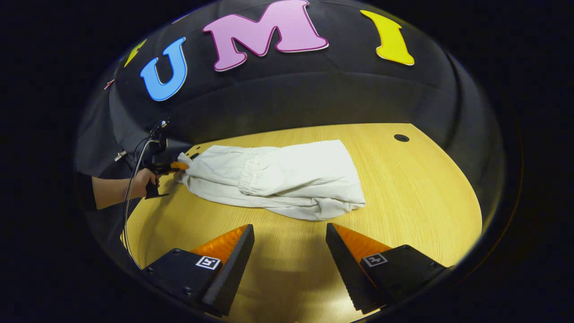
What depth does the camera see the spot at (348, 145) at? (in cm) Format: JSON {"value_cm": 39}
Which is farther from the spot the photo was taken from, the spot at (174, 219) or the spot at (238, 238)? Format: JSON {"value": "spot at (174, 219)"}
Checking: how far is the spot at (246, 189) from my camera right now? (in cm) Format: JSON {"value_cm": 29}
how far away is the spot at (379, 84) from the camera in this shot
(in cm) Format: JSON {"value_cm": 34}
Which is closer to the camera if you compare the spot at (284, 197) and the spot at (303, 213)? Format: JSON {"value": "spot at (303, 213)"}
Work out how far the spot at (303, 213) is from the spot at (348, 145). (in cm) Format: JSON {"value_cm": 27}
